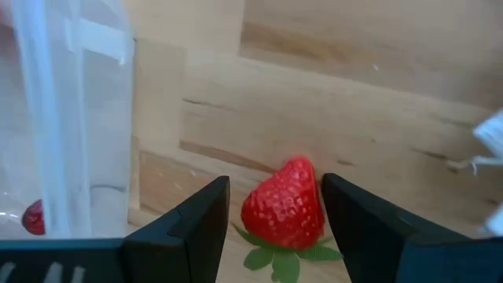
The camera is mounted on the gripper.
**Question:** How far must the fingertips go to be at the red strawberry at (284, 208)?
[A] 6.1 cm [B] 1.6 cm [C] 12.0 cm [D] 3.1 cm
**Answer:** [B]

